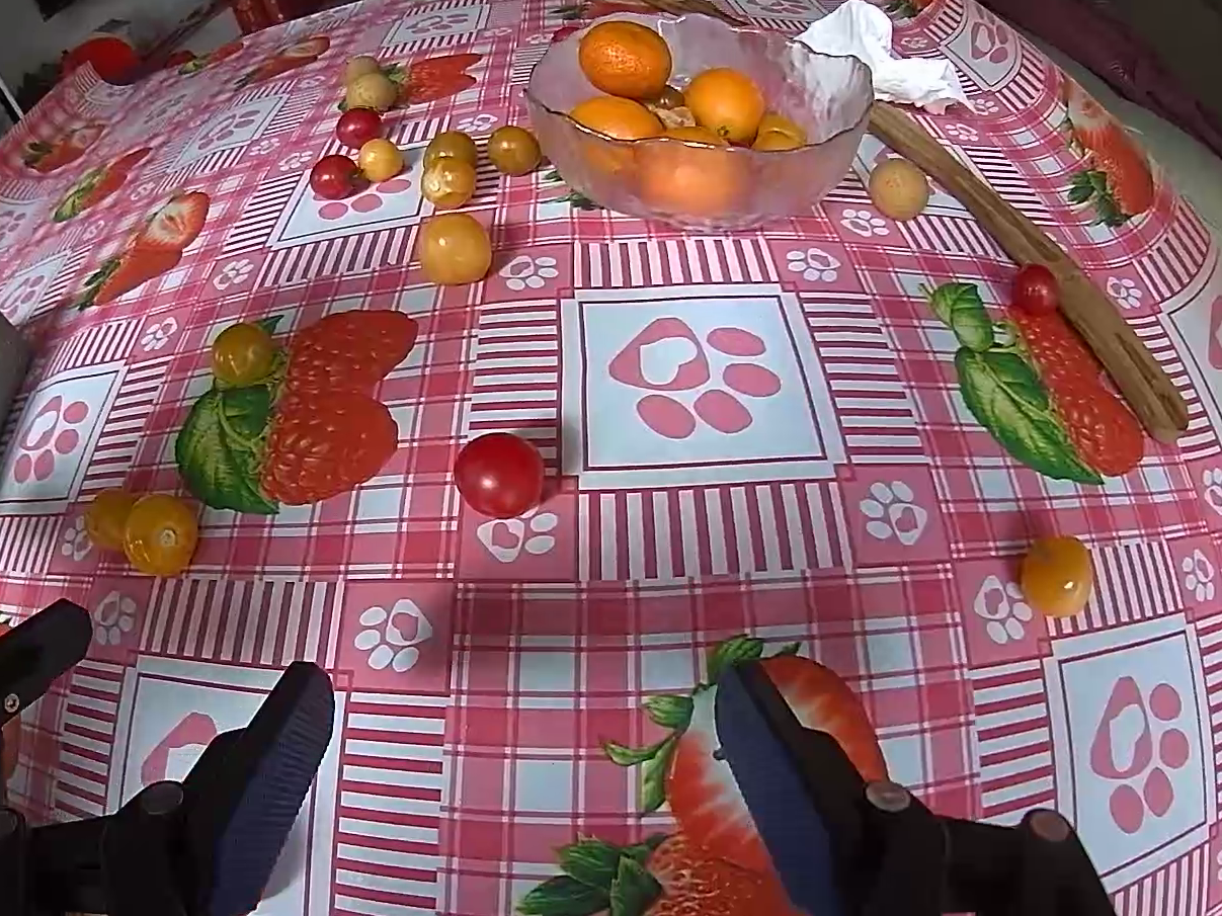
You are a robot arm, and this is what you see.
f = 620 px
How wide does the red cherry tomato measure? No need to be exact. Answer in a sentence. I'd put it at 2 centimeters.
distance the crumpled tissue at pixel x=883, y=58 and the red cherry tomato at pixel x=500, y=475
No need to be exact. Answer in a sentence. The distance is about 28 centimeters.
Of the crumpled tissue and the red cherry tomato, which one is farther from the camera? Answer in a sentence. The crumpled tissue sits farther back.
